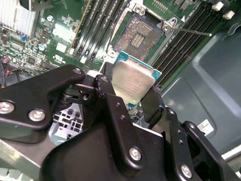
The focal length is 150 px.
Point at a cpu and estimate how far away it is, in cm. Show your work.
Position in the image: (133, 84)
Endpoints: (113, 67), (148, 91)
Size in pixels = √((148 − 113)² + (91 − 67)²) = 42 px
Actual size ≈ 4.3 cm
Depth = focal length × actual size ÷ size in pixels = 150 × 4.3 ÷ 42 = 15.4 cm
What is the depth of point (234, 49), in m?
0.179
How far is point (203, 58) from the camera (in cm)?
22.0
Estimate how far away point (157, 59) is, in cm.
23.6
